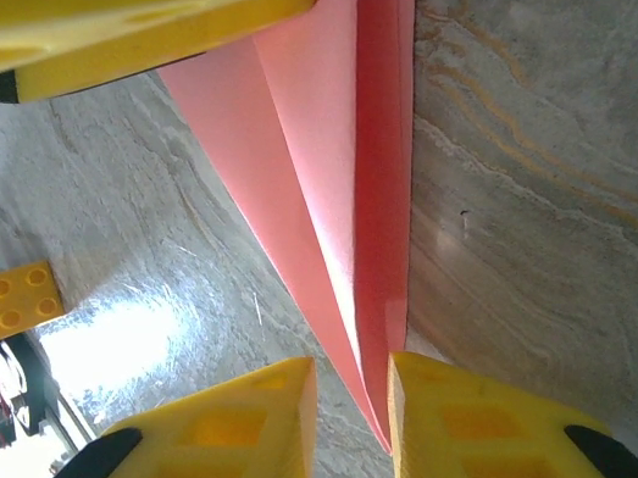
Depth to the yellow block located at x=0, y=305, please. Answer in cm. 23.2
What is the remaining forward travel for the fingers to reach the pink paper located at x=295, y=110, in cm? 3.3
what's the in-plane offset to the pink paper from the tool tip's line
Answer in cm. Use signs: + is right and down. -1.2, -4.5
Horizontally speaking, is the yellow block located at x=0, y=305 right of the tool tip? Nope.
